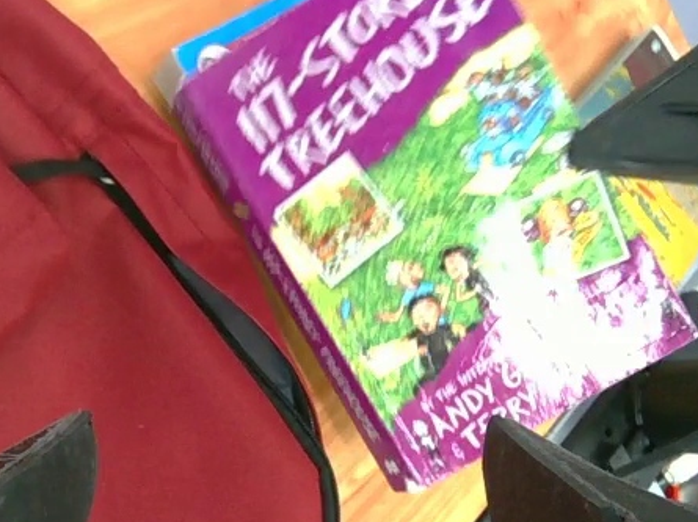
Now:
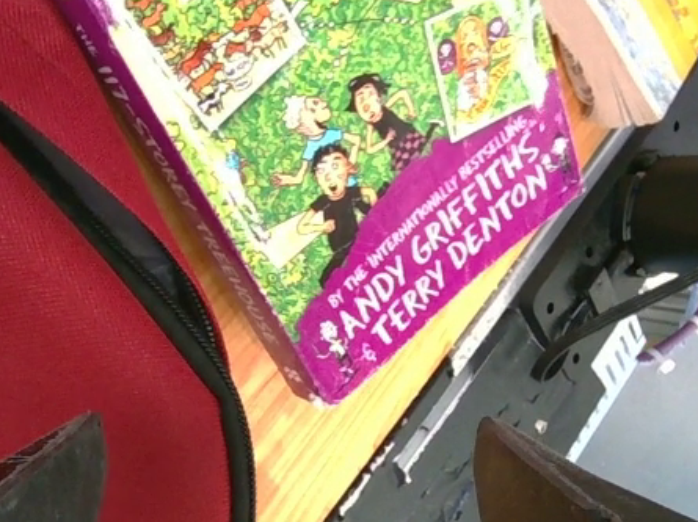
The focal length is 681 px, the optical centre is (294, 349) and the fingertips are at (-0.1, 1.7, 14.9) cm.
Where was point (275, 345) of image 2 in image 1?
[375, 440]
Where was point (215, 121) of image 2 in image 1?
[334, 280]
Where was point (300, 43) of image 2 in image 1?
[399, 229]
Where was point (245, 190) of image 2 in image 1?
[354, 324]
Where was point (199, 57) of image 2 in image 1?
[325, 242]
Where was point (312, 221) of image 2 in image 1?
[407, 346]
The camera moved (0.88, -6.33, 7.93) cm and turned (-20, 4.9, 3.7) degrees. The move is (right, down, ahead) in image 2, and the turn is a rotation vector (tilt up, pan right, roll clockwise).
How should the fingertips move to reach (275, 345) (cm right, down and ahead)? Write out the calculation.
Match in image 1: (375, 440)
Lens distortion: small
With the camera's turn undone = (375, 440) rotated by (20, -4.9, -3.7) degrees = (315, 196)
Shift in y = 196 - 345 = -149 px
Pixels from centre = 196 - 349 = -153 px
Depth = (focal length * move down - pixels from centre * move ahead) / shift = (681 * (-6.33) - (-153) * 7.93) / (-149) = (-4310.73 - (-1213.29)) / (-149) = -3097.44 / (-149) = 20.8 cm
Right of the camera = (x - centre x) * depth / focal length = (275 - 294) * 20.8 / 681 = -0.6 cm
Down from the camera = (y - centre y) * depth / focal length = (345 - 349) * 20.8 / 681 = -0.1 cm
Offset = (right, down, depth) - fingertips = (-0.6, -0.1, 20.8) - (-0.1, 1.7, 14.9) = (-0.5, -1.8, 5.9) cm
Between the fingers? no
